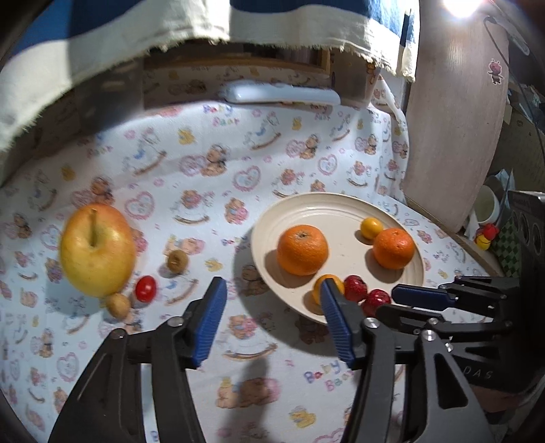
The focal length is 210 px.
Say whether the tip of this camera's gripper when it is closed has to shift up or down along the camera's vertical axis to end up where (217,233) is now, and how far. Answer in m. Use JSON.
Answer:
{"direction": "up", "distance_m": 0.027}

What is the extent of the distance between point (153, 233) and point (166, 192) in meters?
0.052

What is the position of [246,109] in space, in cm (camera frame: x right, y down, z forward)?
(-2.5, -12.2, 19.2)

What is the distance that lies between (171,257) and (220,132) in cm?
13.5

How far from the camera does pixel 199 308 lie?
8.5 centimetres

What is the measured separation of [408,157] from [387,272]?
26.1cm

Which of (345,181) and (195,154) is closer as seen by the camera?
(195,154)

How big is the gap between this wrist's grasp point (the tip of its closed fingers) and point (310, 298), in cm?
6.9

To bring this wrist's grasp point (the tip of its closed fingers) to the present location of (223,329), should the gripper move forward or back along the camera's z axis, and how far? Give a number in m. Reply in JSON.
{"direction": "forward", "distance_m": 0.027}

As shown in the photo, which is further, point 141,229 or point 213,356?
point 141,229

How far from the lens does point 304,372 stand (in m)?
0.132

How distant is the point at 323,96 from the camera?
20.9 centimetres

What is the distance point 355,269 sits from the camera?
8.15 inches

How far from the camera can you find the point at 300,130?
242mm

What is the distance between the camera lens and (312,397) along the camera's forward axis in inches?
4.56

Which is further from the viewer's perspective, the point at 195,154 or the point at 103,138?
the point at 195,154

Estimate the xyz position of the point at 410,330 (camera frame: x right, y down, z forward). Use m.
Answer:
(0.095, 0.071, 0.107)

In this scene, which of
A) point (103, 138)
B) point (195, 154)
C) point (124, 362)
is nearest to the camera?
point (124, 362)

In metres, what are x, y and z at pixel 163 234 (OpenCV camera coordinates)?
(-0.125, 0.008, 0.221)

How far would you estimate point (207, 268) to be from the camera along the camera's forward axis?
20.7 centimetres

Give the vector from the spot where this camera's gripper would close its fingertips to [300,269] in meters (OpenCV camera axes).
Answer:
(0.026, 0.002, 0.051)

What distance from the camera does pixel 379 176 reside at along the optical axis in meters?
0.362

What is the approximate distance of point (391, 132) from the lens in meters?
0.334

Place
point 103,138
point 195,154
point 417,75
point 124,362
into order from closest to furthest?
point 124,362 < point 103,138 < point 195,154 < point 417,75

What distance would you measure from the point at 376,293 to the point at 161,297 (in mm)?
199

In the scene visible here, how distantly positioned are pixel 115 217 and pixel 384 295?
0.251 m

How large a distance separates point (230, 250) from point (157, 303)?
9.8 centimetres
